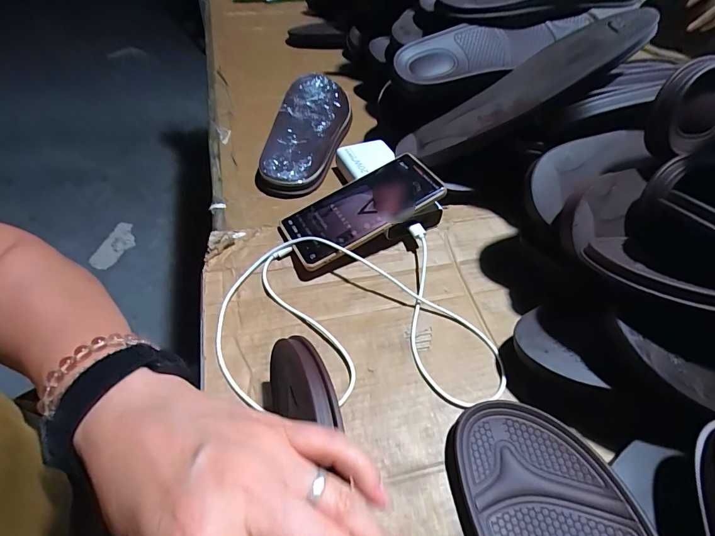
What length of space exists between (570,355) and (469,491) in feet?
0.423

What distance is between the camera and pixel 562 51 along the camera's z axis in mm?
397

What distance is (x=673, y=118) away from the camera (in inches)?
12.13

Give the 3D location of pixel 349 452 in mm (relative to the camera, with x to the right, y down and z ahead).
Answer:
(-4, 85, 181)

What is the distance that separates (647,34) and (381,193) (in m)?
0.277

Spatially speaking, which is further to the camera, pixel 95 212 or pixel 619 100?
pixel 95 212

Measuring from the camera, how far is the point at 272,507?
14.8 cm

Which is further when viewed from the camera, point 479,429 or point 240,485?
point 479,429

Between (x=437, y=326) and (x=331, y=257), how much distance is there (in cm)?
12.0

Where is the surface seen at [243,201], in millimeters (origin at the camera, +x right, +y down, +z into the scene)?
(-130, -76, 444)

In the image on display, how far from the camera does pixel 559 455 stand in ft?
0.882

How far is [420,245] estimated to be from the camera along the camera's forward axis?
41.7 cm

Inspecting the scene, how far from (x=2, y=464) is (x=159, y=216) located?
167.2cm

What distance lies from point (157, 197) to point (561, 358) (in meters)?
1.832

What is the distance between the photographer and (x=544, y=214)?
348 mm

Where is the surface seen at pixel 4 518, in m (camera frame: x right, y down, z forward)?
(-0.189, 0.134, 0.208)

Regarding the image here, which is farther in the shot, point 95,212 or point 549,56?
point 95,212

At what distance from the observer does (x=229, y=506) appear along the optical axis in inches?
5.69

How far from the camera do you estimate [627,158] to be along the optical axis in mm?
368

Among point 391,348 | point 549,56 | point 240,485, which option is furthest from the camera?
point 549,56

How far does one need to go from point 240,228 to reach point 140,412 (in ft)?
0.846

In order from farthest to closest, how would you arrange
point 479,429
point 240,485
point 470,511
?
point 479,429
point 470,511
point 240,485

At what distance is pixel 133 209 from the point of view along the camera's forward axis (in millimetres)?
1743
